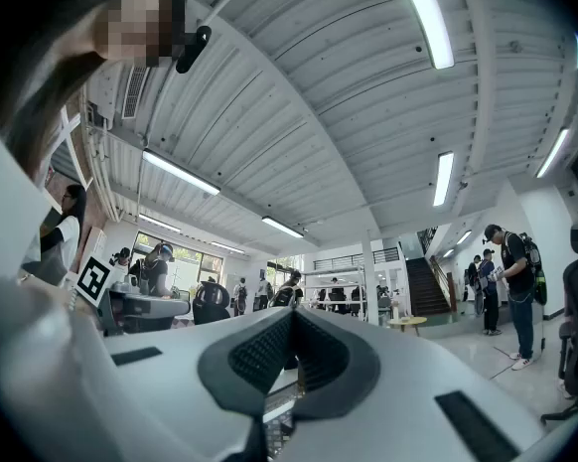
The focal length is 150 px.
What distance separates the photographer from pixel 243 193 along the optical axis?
2779 millimetres

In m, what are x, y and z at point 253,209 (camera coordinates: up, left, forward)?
(0.445, 0.718, 3.005)

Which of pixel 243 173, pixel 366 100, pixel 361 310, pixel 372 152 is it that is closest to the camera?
pixel 366 100

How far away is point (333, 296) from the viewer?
3831 millimetres

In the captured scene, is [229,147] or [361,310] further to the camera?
[361,310]

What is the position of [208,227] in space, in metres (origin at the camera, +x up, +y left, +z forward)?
(0.121, 2.340, 4.083)

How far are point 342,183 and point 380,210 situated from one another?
128.6cm

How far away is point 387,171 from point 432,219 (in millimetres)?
2175

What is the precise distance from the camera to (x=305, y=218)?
11.301 ft

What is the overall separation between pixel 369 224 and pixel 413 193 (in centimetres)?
142.0

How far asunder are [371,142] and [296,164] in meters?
1.08

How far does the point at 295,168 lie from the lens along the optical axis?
7.107 ft

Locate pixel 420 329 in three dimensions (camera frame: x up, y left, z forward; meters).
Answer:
(-2.178, -2.873, 2.235)

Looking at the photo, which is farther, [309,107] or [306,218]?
[306,218]

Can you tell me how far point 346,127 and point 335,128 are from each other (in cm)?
13.1

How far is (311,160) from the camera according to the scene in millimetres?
2004

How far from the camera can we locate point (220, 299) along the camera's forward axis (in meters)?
0.89

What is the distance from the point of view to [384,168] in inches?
75.64

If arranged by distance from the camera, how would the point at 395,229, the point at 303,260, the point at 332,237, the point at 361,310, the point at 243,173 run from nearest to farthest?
the point at 243,173
the point at 361,310
the point at 395,229
the point at 332,237
the point at 303,260

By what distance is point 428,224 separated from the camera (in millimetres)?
2789

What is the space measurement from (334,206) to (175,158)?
9.796 feet

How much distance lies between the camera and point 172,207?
3.30 metres
